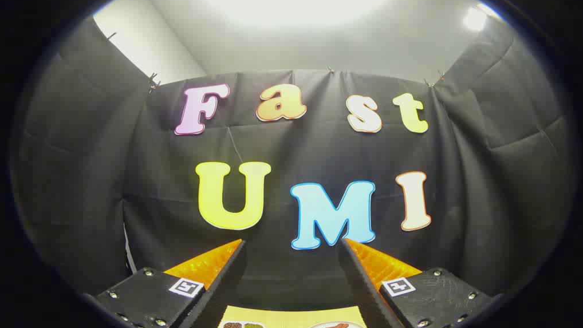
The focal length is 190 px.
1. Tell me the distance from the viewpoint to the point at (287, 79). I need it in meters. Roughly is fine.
0.87
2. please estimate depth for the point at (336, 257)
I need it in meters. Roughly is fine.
0.61
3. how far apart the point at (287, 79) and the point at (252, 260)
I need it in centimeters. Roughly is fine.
96
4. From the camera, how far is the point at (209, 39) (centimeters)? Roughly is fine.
149
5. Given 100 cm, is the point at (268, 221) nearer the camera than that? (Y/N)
Y
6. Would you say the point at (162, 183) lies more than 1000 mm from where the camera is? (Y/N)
N
